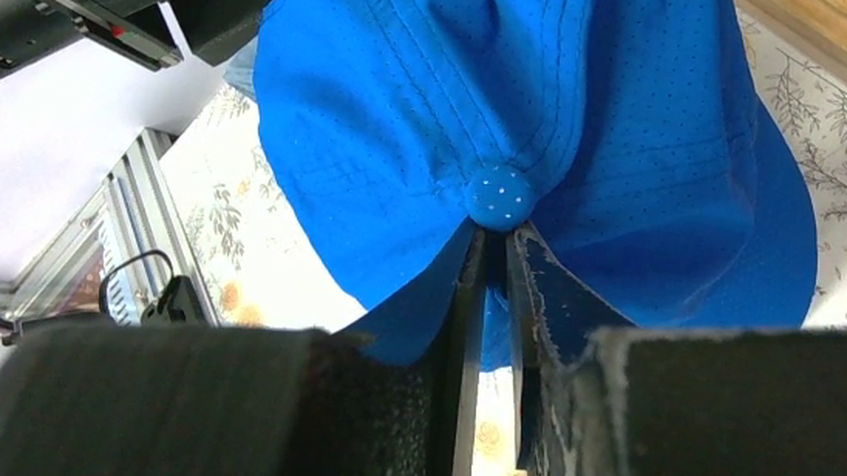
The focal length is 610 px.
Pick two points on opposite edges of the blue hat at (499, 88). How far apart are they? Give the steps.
Physical size: about 15.5 cm
Edge pixels: (255, 73), (762, 105)
Apparent size = sqrt((762 - 255)^2 + (105 - 73)^2) = 508 px
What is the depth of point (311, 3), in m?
0.17
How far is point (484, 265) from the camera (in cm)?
13.0
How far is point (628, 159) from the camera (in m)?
0.16
